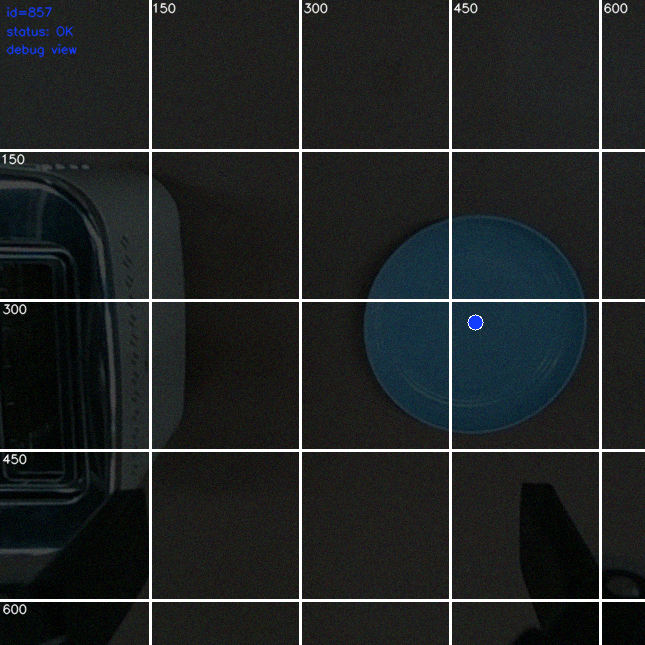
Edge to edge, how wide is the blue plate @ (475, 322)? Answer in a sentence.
I'd put it at 19.8 cm.
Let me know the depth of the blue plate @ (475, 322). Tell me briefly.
Roughly 57.1 cm from the viewpoint.
